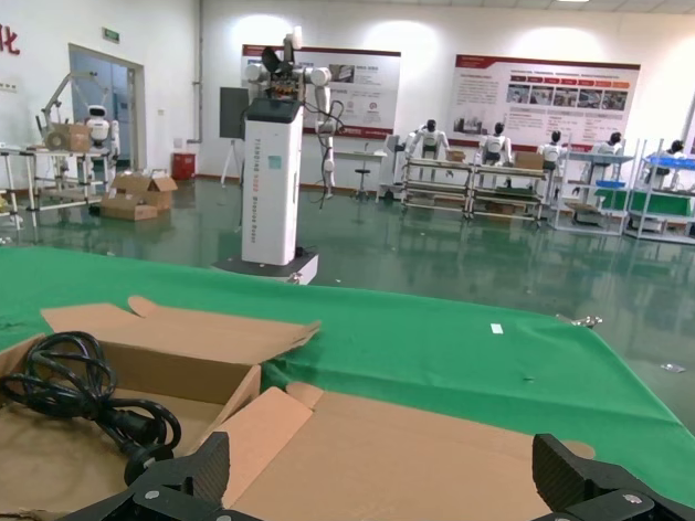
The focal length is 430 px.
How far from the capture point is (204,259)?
11.587ft

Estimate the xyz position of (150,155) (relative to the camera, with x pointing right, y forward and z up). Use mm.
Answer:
(-2923, 6420, 1569)

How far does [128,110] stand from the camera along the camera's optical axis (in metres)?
6.159

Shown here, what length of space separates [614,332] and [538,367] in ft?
8.720

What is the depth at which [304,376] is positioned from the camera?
1.693 ft

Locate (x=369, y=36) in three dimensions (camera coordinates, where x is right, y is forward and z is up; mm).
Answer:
(331, 6463, 3346)

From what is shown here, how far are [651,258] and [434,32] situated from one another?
4.247 metres

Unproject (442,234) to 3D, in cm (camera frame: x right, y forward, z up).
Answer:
(111.1, 507.2, 30.3)

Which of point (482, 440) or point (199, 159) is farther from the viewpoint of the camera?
point (199, 159)

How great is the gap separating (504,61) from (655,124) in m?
2.352

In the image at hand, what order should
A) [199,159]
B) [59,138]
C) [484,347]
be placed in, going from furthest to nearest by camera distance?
[199,159] > [59,138] > [484,347]

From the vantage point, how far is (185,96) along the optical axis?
6.905 m

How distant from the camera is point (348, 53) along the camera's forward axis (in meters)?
6.525

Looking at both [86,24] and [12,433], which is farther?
[86,24]

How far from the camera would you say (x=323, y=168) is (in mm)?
2821

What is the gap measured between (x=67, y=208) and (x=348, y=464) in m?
5.499

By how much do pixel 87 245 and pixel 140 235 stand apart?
0.502 metres

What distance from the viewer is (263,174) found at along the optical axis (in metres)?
2.476

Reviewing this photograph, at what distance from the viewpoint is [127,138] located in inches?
244.62

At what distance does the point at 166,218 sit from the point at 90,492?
15.951ft

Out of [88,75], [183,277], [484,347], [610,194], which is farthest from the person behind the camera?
[610,194]

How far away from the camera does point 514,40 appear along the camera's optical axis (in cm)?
622.1

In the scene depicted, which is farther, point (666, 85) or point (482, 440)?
point (666, 85)
